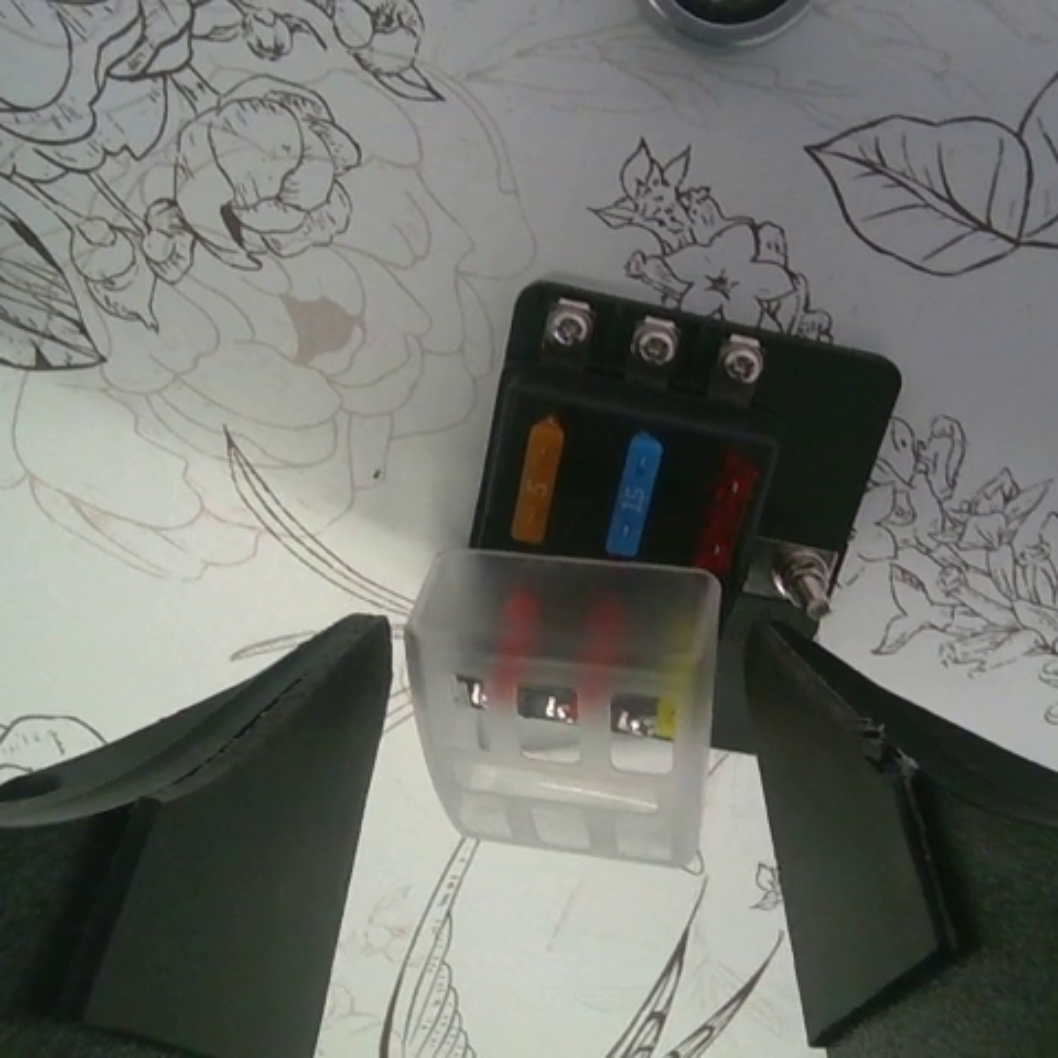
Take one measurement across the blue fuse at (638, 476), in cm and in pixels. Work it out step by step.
Physical size ~ 2.1 cm
Endpoints: (619, 556), (649, 434)
Size in the image = sqrt((649 - 619)**2 + (556 - 434)**2) = 126 px
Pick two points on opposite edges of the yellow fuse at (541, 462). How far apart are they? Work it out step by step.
Physical size ~ 2.2 cm
Endpoints: (526, 543), (550, 417)
Size in the image = sqrt((550 - 526)**2 + (543 - 417)**2) = 128 px
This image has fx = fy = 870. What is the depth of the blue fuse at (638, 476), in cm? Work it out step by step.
Distance from the camera = focal length * physical size / size in the image = 870 * 2.1 / 126 = 14.5 cm
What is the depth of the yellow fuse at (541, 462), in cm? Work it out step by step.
Distance from the camera = focal length * physical size / size in the image = 870 * 2.2 / 128 = 15.0 cm
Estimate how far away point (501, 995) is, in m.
0.215
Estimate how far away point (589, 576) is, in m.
0.142
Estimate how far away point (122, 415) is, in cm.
16.1
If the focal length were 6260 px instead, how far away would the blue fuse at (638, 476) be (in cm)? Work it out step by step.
Distance from the camera = focal length * physical size / size in the image = 6260 * 2.1 / 126 = 104.3 cm
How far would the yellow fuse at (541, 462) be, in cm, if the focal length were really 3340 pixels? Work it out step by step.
Distance from the camera = focal length * physical size / size in the image = 3340 * 2.2 / 128 = 57.4 cm
